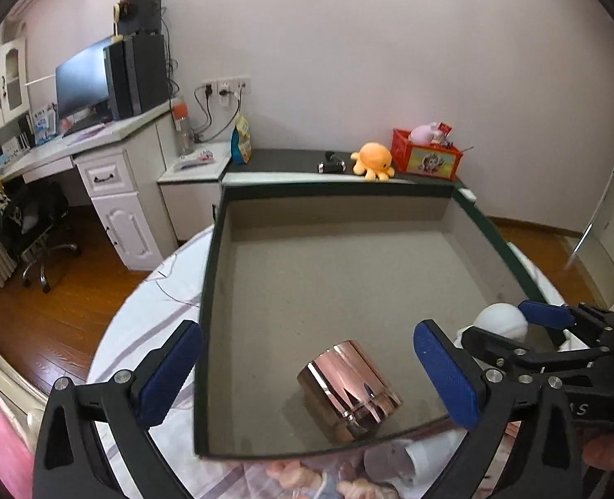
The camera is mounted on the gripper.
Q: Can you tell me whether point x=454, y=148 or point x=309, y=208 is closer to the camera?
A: Point x=309, y=208.
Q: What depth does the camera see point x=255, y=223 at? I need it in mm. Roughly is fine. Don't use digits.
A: Two hundred sixty-nine millimetres.
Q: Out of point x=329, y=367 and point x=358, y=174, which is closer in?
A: Point x=329, y=367.
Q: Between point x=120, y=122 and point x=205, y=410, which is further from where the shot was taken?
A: Point x=120, y=122.
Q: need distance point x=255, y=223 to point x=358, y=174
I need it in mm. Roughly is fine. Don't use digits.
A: Eight hundred eighty-three millimetres.
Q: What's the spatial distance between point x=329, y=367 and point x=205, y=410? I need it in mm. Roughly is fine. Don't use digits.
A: Seventy-five millimetres.
